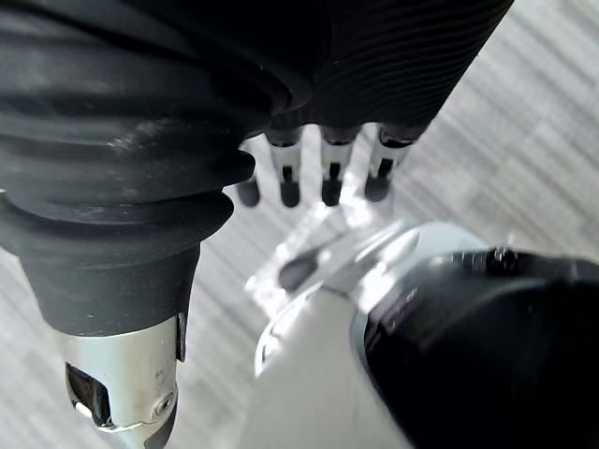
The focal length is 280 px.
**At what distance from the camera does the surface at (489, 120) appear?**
55.9 centimeters

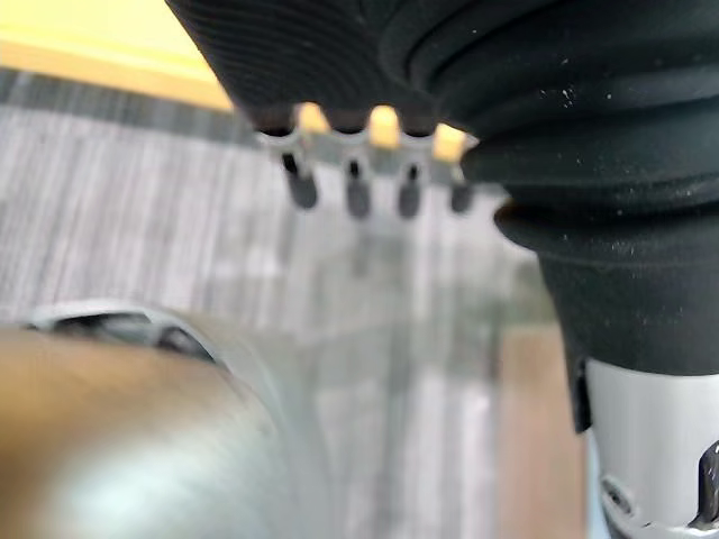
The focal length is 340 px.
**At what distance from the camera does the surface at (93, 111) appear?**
49.4 centimeters

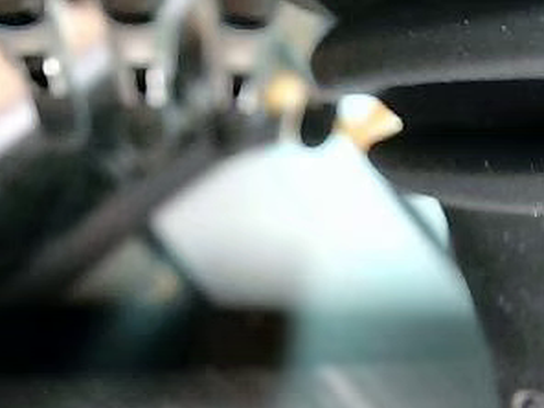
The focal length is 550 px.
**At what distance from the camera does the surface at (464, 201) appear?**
7.3 centimeters

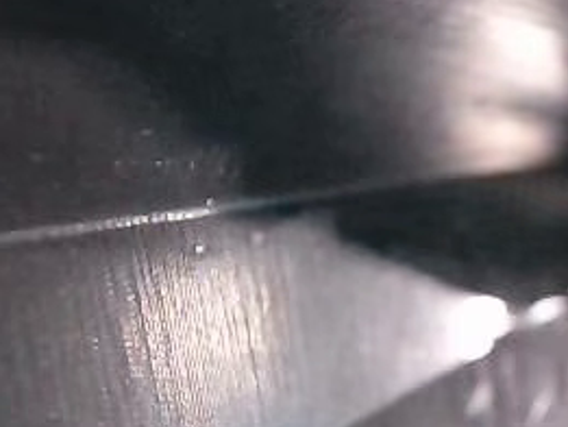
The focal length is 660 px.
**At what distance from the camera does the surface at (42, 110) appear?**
7.0 centimeters

